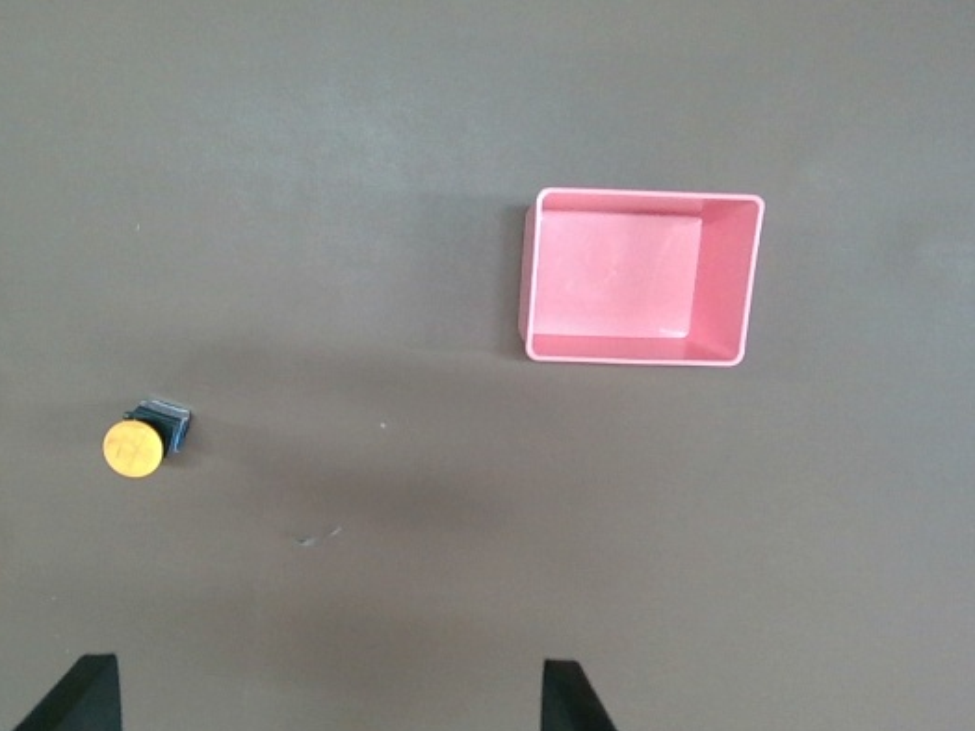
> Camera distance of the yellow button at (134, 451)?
18 inches
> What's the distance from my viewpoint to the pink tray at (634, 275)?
20 inches
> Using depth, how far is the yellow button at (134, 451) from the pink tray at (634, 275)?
15 inches
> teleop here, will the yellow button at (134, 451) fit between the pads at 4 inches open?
yes
